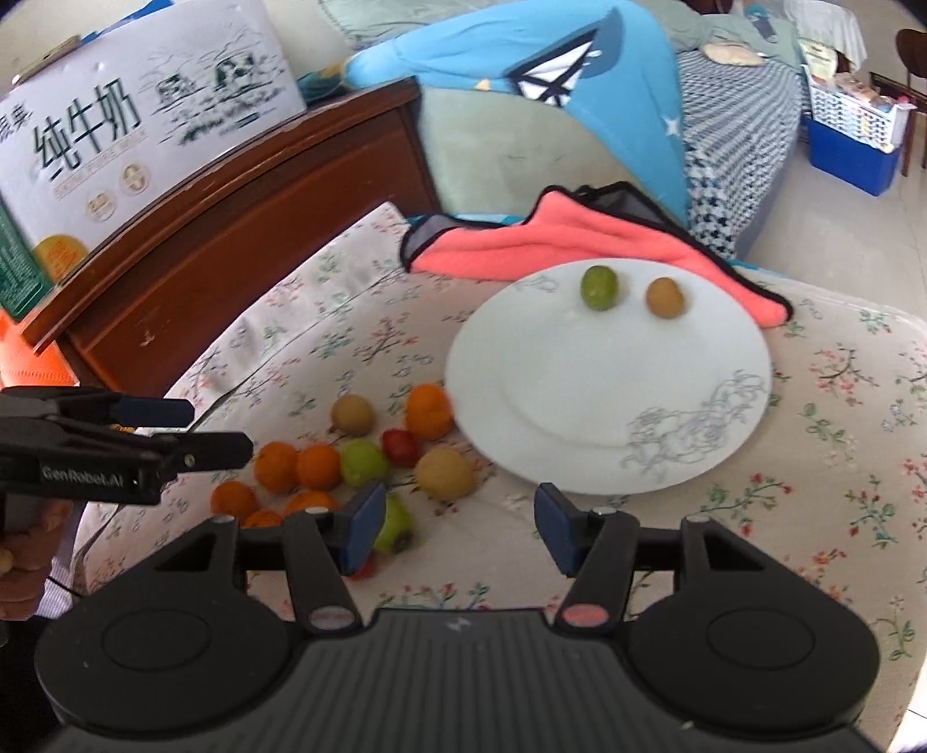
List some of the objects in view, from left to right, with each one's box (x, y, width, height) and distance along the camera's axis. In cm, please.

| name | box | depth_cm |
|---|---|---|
| orange fruit | [210, 480, 48, 42] | 23.8 |
| orange fruit | [241, 509, 41, 19] | 21.9 |
| orange fruit | [254, 441, 44, 53] | 24.7 |
| orange fruit | [283, 491, 57, 26] | 22.0 |
| orange fruit | [297, 444, 44, 47] | 23.8 |
| brown round fruit | [331, 394, 44, 43] | 26.5 |
| green fruit | [340, 439, 50, 49] | 23.1 |
| blue blanket | [344, 0, 344, 225] | 26.5 |
| green fruit | [373, 493, 40, 62] | 19.7 |
| red fruit | [381, 429, 41, 39] | 24.1 |
| pink towel | [403, 189, 390, 139] | 33.1 |
| orange fruit | [405, 383, 48, 58] | 23.8 |
| brown round fruit | [414, 447, 62, 55] | 21.5 |
| white oval plate | [446, 259, 326, 236] | 25.7 |
| green fruit | [581, 265, 38, 46] | 27.8 |
| brown round fruit | [645, 277, 40, 42] | 25.6 |

